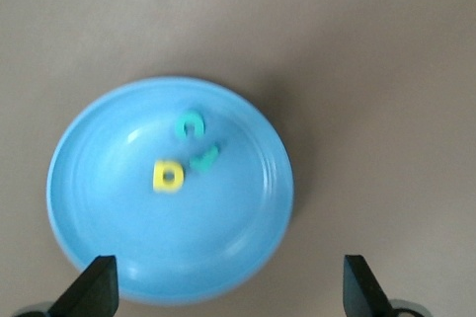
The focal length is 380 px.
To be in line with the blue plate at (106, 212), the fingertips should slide 12cm to the left.
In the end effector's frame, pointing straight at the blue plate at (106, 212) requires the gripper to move down.
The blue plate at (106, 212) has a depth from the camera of 32cm.
